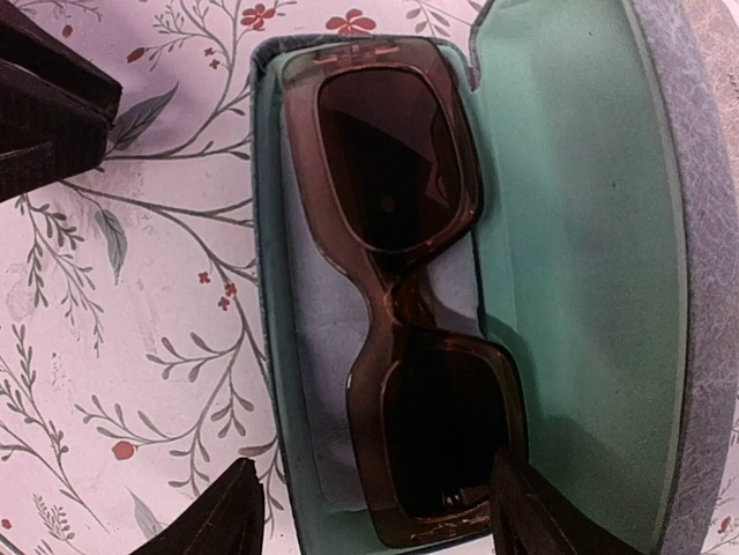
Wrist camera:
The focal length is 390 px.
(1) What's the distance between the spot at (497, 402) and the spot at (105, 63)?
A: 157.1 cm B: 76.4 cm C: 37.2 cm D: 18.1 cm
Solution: D
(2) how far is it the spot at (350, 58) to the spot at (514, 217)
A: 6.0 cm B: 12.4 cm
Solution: A
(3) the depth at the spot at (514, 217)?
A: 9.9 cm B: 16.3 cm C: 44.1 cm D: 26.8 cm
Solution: A
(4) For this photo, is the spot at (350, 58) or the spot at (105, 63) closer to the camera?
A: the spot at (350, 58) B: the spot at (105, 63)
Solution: A
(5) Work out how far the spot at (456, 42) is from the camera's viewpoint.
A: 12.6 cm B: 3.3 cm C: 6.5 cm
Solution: A
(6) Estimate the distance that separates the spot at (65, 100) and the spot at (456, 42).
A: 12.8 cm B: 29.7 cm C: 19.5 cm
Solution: A
